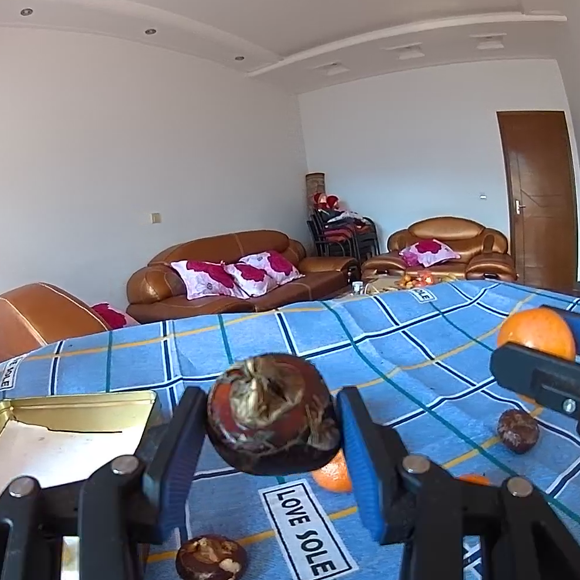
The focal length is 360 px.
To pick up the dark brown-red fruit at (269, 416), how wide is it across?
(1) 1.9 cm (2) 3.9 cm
2
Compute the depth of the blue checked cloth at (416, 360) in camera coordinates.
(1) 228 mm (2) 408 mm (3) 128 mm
2
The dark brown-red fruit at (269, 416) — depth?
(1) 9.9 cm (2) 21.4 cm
1
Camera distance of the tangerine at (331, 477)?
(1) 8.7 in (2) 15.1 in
1
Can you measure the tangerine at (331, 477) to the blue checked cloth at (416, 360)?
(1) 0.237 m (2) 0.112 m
1
